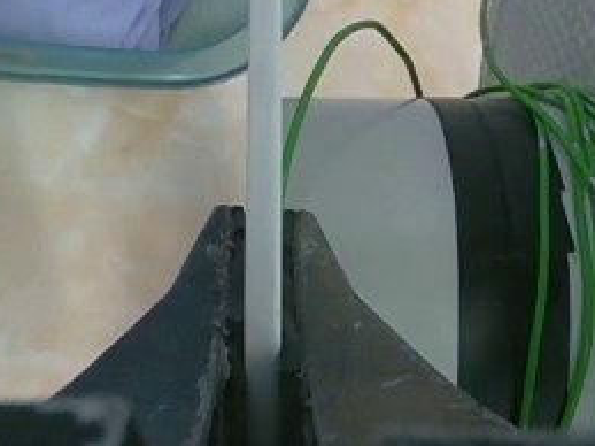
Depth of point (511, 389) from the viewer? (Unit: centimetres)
The depth is 15.4 cm.
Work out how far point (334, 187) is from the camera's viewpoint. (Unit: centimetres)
Close to 15.9 cm.
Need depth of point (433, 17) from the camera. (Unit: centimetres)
The depth is 55.2 cm.
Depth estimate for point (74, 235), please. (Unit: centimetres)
The camera is 43.8 cm from point (74, 235).
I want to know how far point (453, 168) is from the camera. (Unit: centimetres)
16.2 cm or so.
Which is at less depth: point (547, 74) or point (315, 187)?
Going with point (315, 187).
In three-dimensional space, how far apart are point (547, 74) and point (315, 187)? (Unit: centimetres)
Somewhere around 6.5 cm.
